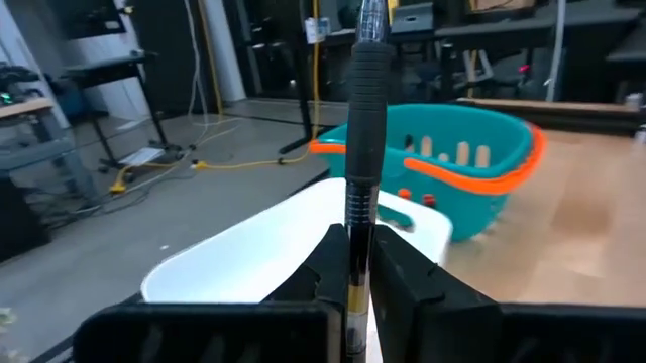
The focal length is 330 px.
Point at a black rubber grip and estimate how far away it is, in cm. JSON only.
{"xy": [370, 53], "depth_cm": 9.1}
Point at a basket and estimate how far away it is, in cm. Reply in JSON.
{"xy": [465, 150], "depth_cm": 42.1}
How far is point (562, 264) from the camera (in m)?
0.294
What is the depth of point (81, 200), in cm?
255.8
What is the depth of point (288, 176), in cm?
240.9
